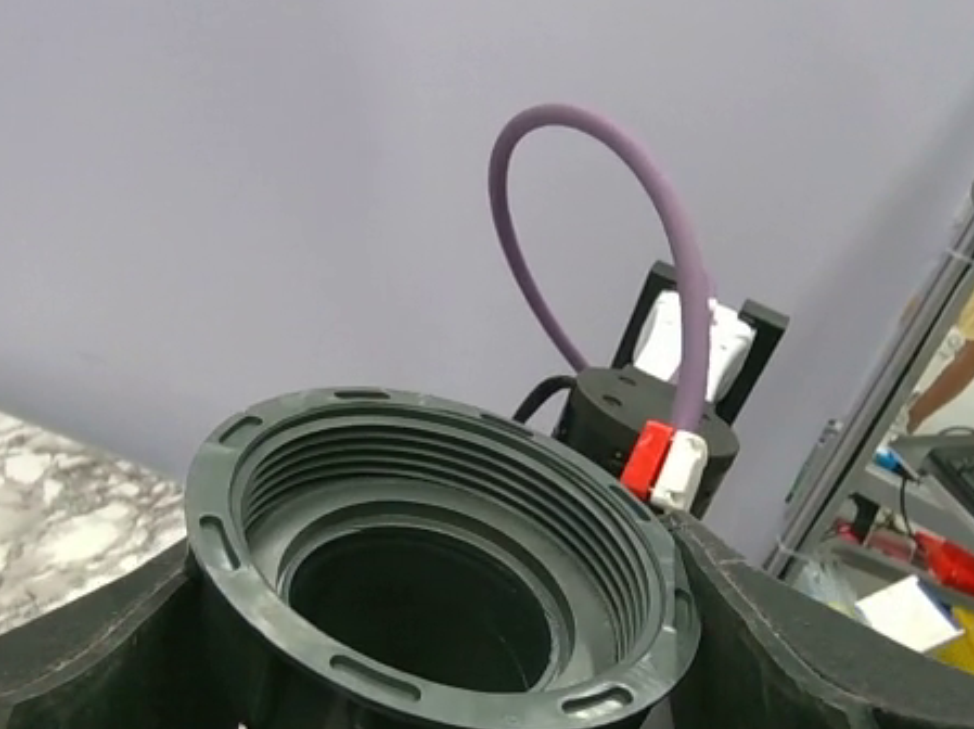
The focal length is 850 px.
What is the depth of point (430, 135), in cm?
80.2
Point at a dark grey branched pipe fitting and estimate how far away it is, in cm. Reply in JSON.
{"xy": [450, 610], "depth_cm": 14.8}
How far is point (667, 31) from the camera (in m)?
0.741
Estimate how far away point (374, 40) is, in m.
0.773
